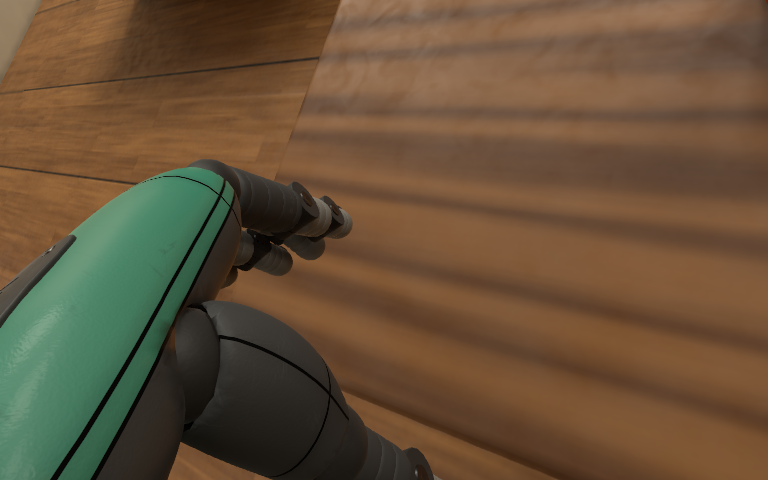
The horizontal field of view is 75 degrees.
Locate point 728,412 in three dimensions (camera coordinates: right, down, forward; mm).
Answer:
(162, 81, 236)

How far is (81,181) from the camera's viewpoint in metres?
2.338

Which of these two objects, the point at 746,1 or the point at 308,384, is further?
the point at 746,1

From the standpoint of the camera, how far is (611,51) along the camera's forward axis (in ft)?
1.079

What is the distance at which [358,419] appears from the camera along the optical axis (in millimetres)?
126

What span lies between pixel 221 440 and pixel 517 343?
232 millimetres

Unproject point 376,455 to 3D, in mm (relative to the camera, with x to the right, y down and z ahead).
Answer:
(-2, 55, 128)

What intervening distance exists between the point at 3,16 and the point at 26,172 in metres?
1.577

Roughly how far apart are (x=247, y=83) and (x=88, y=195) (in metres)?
0.981

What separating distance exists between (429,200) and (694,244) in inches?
6.62

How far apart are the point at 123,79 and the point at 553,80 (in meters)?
2.622

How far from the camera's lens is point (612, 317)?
10.87 inches

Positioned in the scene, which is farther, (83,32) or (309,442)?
(83,32)

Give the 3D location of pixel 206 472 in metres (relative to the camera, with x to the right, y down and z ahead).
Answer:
(-0.477, 0.624, 1.352)

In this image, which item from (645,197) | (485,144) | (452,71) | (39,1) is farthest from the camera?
(39,1)

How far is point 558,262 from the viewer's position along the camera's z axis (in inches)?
11.89

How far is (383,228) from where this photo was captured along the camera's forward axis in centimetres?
38.1

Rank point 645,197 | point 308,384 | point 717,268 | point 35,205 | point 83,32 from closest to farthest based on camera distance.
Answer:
point 308,384
point 717,268
point 645,197
point 35,205
point 83,32

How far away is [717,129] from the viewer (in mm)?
279

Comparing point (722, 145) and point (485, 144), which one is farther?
point (485, 144)

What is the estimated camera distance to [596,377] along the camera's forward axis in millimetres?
271

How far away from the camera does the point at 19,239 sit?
2.494 m

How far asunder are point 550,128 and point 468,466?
845 mm
